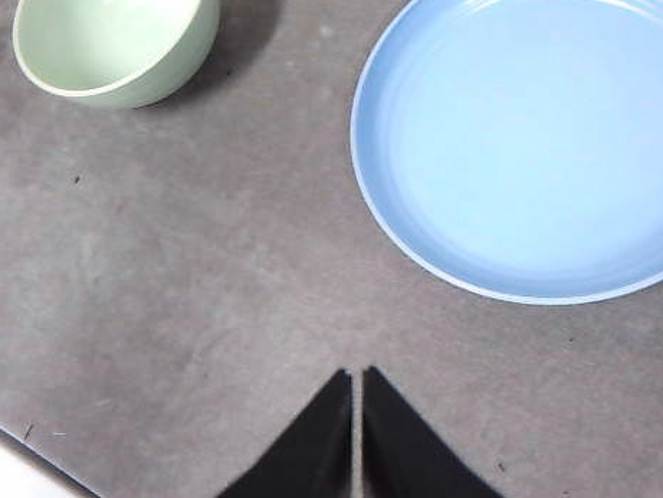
Approaching the blue plate near (567,107): gripper down or up in the image? Return JSON.
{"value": "up"}

In this image, which way should the gripper move vertically to get closer to the green bowl near (120,6)? Answer up or down. Return JSON.
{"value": "up"}

Along the horizontal axis of the image, is the blue plate near (567,107) left or right of the green bowl near (120,6)? Return JSON.
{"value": "right"}

